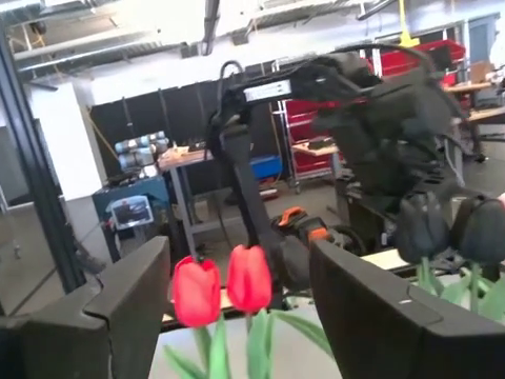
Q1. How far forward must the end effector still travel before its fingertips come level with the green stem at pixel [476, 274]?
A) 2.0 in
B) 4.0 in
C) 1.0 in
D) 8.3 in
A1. B) 4.0 in

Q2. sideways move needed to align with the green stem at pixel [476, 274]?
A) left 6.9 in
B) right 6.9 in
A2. B) right 6.9 in

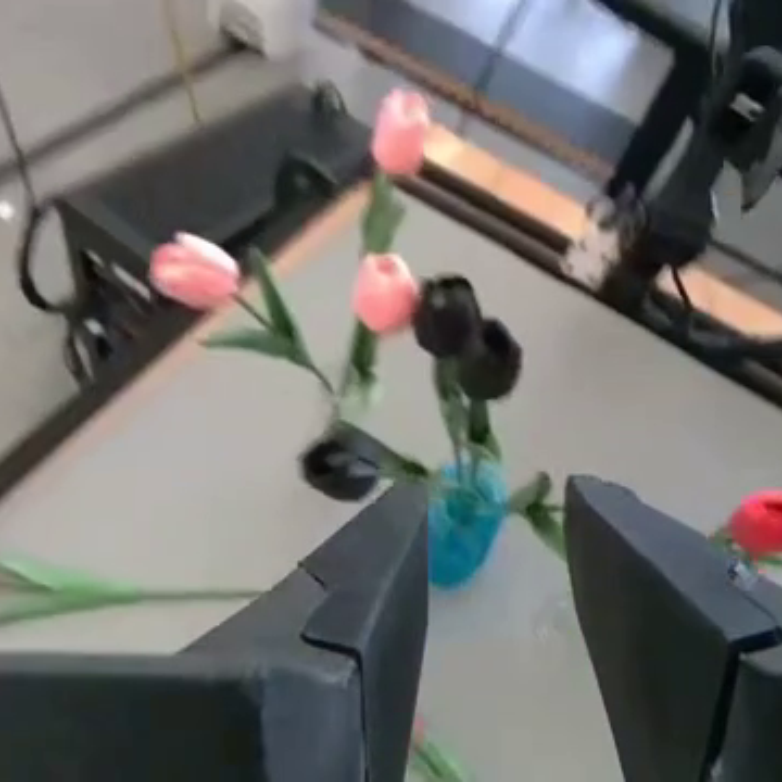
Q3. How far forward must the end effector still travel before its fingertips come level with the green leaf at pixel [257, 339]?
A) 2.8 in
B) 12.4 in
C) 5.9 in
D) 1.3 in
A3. B) 12.4 in

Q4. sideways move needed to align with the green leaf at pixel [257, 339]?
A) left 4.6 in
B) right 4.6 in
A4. A) left 4.6 in

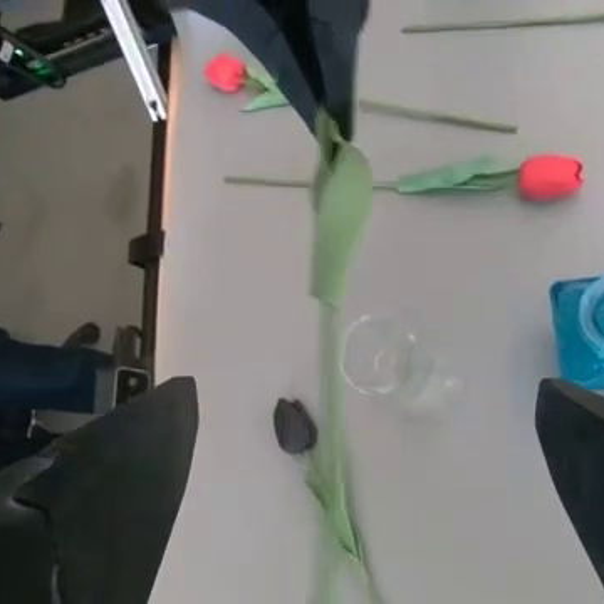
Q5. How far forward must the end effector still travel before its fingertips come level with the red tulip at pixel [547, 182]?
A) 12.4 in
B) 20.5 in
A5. A) 12.4 in

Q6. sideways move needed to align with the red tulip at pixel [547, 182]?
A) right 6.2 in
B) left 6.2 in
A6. A) right 6.2 in

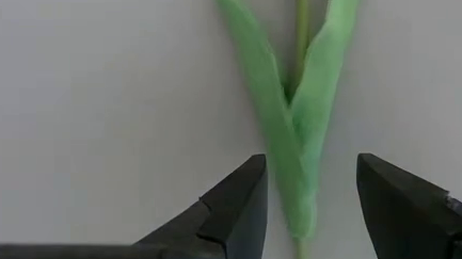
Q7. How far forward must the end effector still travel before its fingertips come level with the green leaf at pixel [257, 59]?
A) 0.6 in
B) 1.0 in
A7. B) 1.0 in

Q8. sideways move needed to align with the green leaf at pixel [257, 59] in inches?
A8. left 0.7 in

